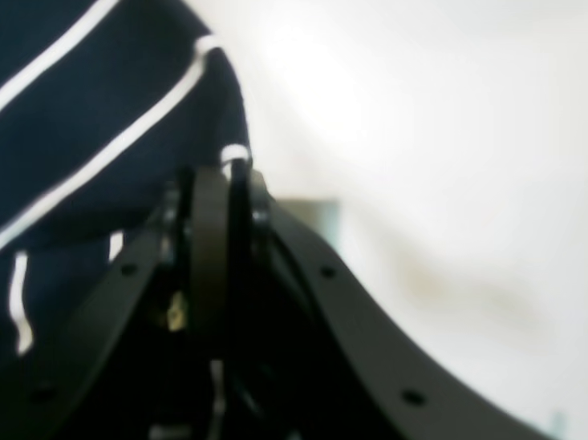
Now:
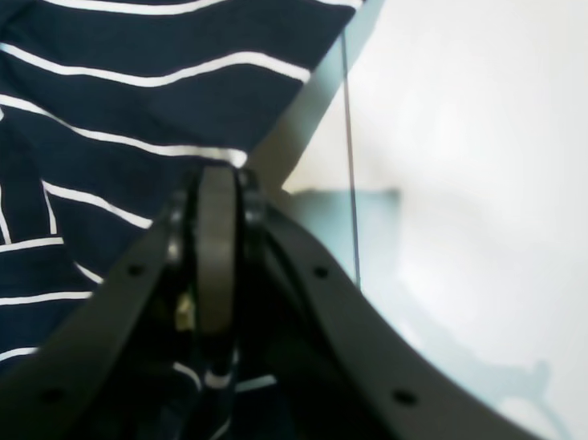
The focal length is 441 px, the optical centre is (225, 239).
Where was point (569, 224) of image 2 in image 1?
hidden
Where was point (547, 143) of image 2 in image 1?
hidden
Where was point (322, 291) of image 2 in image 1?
on the gripper
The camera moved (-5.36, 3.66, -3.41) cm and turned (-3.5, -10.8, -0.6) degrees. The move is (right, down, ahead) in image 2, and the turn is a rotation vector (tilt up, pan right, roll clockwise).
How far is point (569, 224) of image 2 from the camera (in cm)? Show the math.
Match in image 1: hidden, so can't triangulate
Estimated depth ≈ 14.9 cm
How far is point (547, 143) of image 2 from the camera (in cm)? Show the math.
Match in image 1: hidden, so can't triangulate
Estimated depth ≈ 14.6 cm
